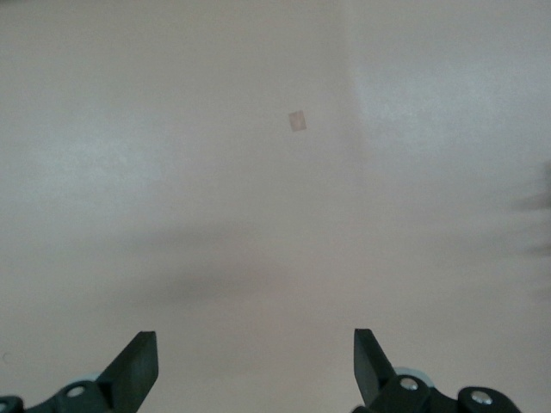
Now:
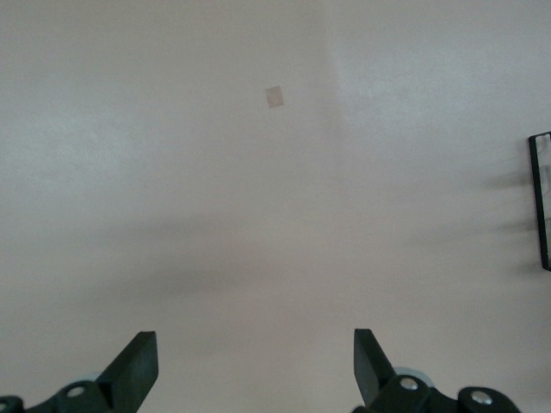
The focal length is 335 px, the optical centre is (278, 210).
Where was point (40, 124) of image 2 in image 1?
[74, 148]
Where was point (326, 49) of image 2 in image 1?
[349, 74]
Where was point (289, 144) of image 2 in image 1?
[312, 167]
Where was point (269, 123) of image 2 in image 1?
[292, 146]
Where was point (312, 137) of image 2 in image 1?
[335, 160]
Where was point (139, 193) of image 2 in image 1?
[165, 214]
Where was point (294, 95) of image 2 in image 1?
[317, 119]
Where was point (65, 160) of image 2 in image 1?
[96, 182]
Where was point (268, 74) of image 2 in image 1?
[291, 99]
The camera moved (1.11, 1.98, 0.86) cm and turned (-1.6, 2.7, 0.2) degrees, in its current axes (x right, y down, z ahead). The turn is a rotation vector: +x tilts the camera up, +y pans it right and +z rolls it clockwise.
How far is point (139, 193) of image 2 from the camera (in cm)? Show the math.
Same point in image 1: (165, 214)
Lens distortion: small
With the camera's turn undone = (165, 214) rotated by (1.6, -2.7, -0.2) degrees = (147, 205)
Shift in y = 205 - 193 = 12 px
Pixels from centre = 205 - 210 = -5 px
Depth = (focal length · move down - pixels from centre · move ahead) / shift = (335 · 1.98 - (-5) · 0.86) / 12 = (663.3 - (-4.3)) / 12 = 667.6 / 12 = 55.6 cm
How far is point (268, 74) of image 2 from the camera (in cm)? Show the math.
Same point in image 1: (291, 99)
Lens distortion: small
With the camera's turn undone = (291, 99) rotated by (1.6, -2.7, -0.2) degrees = (275, 89)
Shift in y = 89 - 74 = 15 px
Pixels from centre = 89 - 210 = -121 px
Depth = (focal length · move down - pixels from centre · move ahead) / shift = (335 · 1.98 - (-121) · 0.86) / 15 = (663.3 - (-104.06)) / 15 = 767.36 / 15 = 51.2 cm
